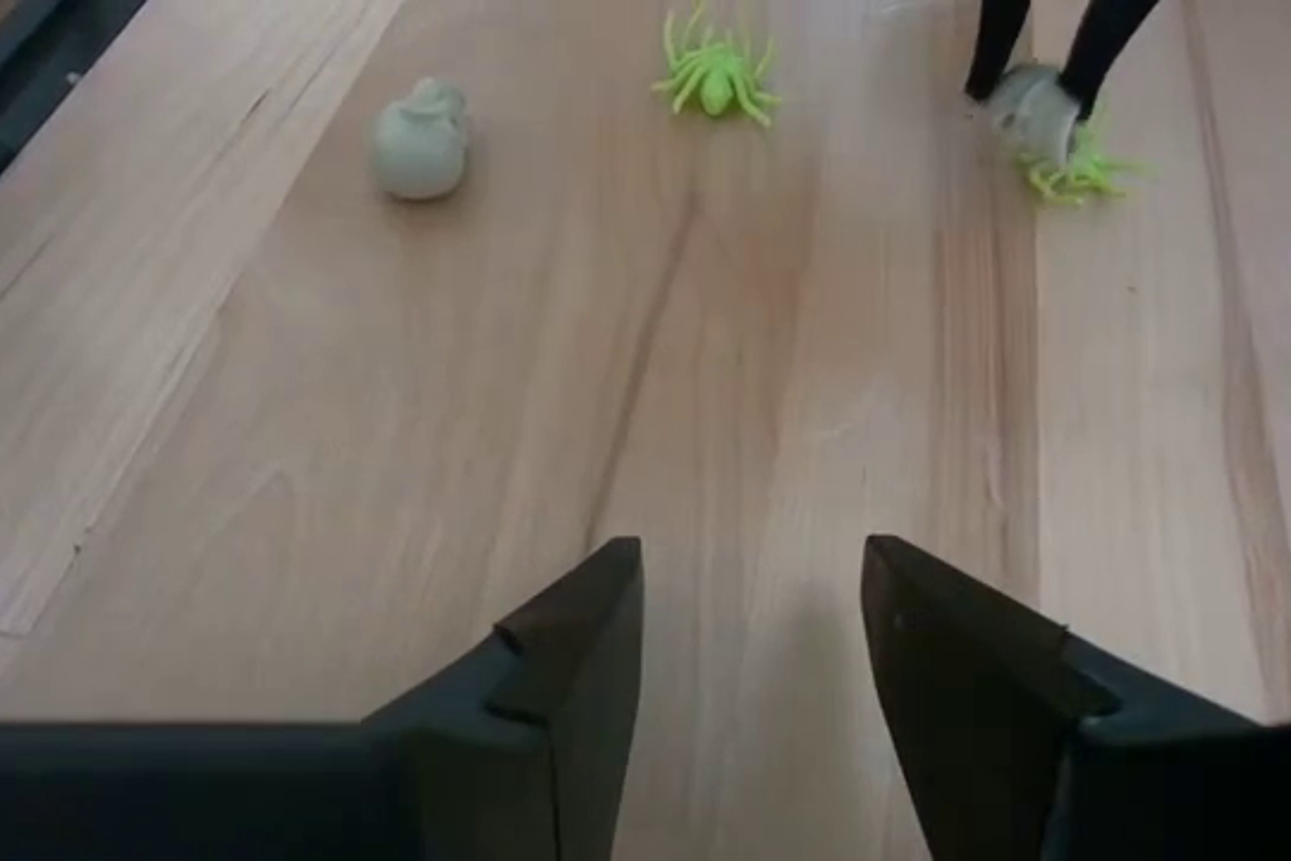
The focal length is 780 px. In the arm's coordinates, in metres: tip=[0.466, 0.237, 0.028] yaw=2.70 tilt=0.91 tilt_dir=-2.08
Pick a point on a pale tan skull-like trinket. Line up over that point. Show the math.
Pale tan skull-like trinket: pixel (417, 139)
Going straight down, the gripper lands at: (728, 602)
Offset right in the picture ≈ -0.056 m
Offset up in the picture ≈ 0.074 m
Picture right, in the arm's axes = (cos(yaw), sin(yaw)) = (cos(2.70), sin(2.70)) = (-0.904, 0.427)
Picture up, in the arm's axes = (-sin(yaw), cos(yaw)) = (-0.427, -0.904)
Move = offset right × picture right + offset up × picture up = -0.056 × (-0.904, 0.427) + 0.074 × (-0.427, -0.904) = (0.019, -0.091) m
New position = tip + move = (0.466, 0.237) + (0.019, -0.091) = (0.485, 0.146) m
Distance to move = √(0.019² + (-0.091)²) = 0.093 m
Already lined up (within 0.02 m)? 0.093 ≥ 0.02, so no
